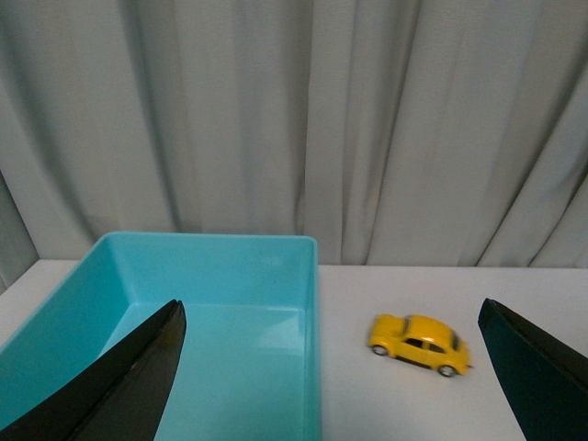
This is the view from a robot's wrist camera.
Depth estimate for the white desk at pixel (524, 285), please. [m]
0.514
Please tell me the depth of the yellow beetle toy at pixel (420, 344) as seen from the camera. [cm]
38.8
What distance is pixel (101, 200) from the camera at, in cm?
49.5
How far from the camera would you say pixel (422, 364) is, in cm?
39.5
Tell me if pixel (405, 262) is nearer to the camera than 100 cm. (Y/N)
Y
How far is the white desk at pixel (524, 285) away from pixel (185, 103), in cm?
51.1
